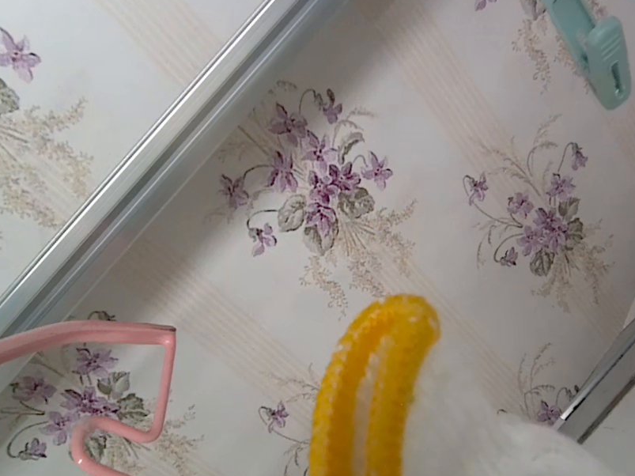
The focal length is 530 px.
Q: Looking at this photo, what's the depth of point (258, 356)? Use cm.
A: Looks like 39.8 cm.
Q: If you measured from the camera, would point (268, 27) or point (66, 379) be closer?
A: Point (268, 27), I think.
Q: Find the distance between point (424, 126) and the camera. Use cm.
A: Roughly 39.6 cm.
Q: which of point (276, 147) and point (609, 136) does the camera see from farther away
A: Point (609, 136) is the farther one.
